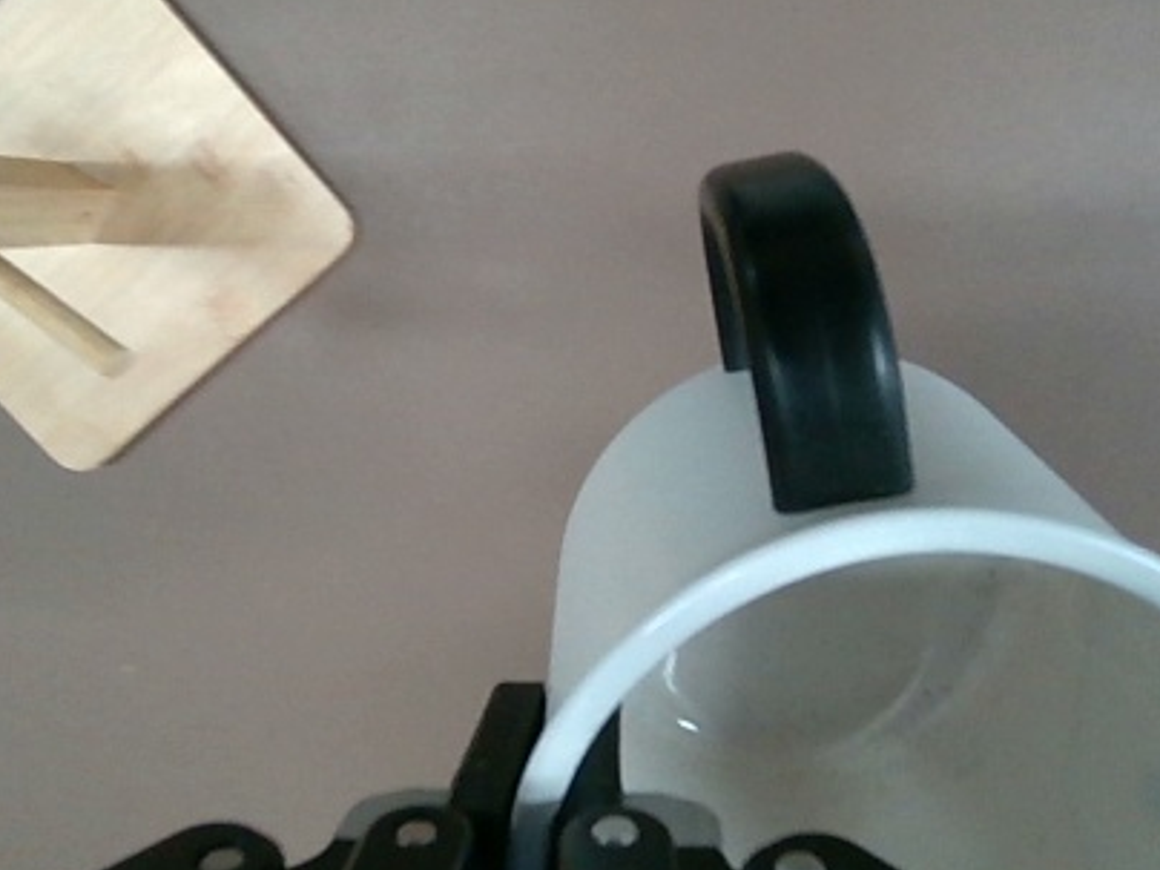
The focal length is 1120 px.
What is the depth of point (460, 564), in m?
0.478
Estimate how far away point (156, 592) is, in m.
0.475
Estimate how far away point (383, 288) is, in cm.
46.2
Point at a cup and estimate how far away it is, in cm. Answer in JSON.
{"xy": [854, 624], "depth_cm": 20.4}
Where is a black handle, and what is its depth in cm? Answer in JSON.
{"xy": [802, 323], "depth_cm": 11.9}
